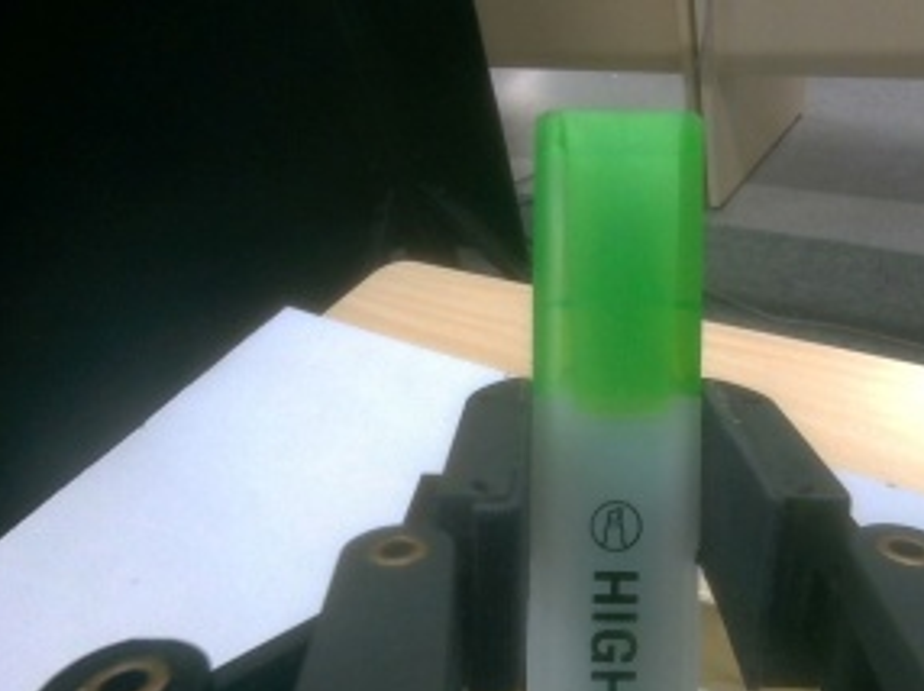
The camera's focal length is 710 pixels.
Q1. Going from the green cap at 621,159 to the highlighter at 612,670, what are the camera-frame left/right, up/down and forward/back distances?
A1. 0.1 cm left, 6.0 cm down and 0.1 cm back

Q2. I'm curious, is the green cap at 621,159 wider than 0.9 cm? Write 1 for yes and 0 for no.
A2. 1

